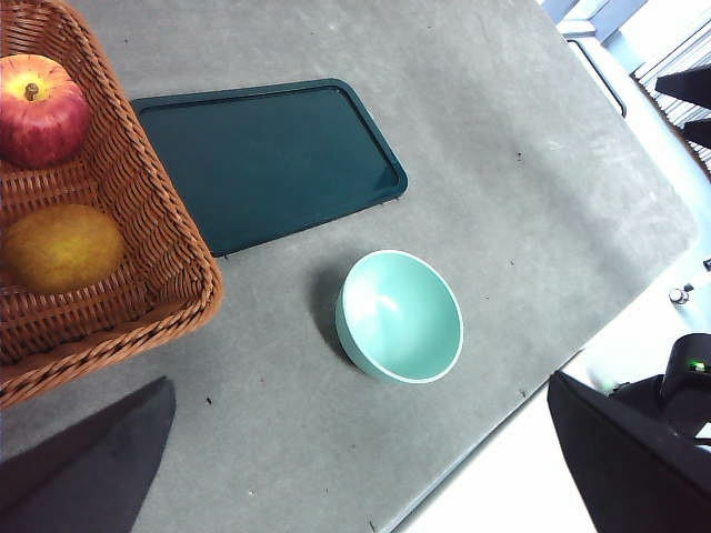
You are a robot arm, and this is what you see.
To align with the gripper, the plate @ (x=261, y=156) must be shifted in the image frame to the right.
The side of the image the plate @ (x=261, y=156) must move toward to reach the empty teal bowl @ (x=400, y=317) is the right.
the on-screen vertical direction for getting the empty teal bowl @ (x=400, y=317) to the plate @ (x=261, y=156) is up
